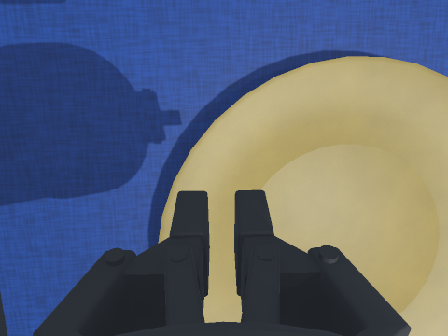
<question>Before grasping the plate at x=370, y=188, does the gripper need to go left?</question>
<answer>No.</answer>
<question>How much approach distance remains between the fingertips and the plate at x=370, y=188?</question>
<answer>~100 millimeters.</answer>
